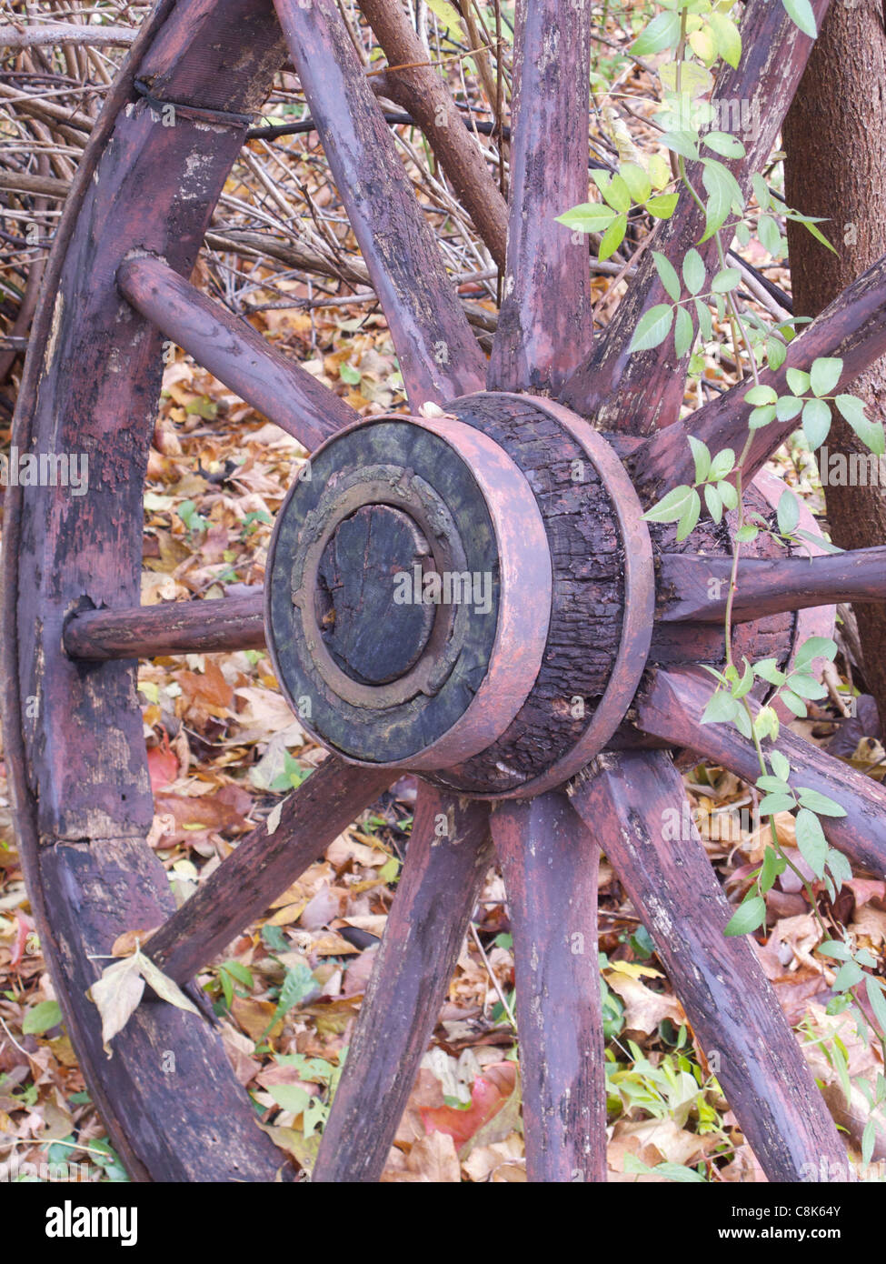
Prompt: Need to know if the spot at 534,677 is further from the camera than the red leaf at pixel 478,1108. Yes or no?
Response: no

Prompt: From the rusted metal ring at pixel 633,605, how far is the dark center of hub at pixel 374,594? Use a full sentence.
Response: Going straight from the rusted metal ring at pixel 633,605 to the dark center of hub at pixel 374,594 covers 14.9 cm.

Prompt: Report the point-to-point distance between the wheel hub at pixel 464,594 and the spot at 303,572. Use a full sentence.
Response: The real-world distance between the wheel hub at pixel 464,594 and the spot at 303,572 is approximately 12.3 cm.

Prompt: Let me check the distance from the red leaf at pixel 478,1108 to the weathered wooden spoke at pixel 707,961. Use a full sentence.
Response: Measured point to point, the red leaf at pixel 478,1108 and the weathered wooden spoke at pixel 707,961 are 36.7 cm apart.

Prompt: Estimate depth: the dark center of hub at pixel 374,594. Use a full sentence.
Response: The distance between the lens and the dark center of hub at pixel 374,594 is 102.6 cm.

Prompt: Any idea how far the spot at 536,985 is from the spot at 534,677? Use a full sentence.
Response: The actual distance between the spot at 536,985 and the spot at 534,677 is close to 20.9 cm.

